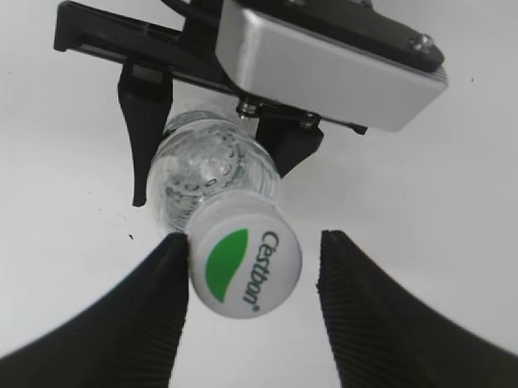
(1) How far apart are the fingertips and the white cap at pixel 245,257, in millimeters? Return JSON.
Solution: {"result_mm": 21}
